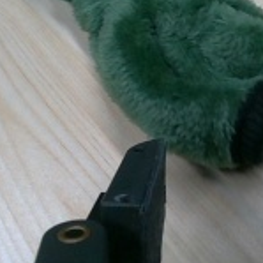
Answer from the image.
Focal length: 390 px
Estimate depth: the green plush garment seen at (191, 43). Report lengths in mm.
Roughly 133 mm from the viewpoint.

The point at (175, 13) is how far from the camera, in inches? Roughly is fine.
5 in.

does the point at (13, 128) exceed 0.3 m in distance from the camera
nope

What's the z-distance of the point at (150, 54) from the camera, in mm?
Approximately 132 mm.

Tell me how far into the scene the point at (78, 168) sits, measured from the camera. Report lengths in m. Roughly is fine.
Its depth is about 0.14 m.

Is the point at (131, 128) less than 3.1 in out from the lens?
nope

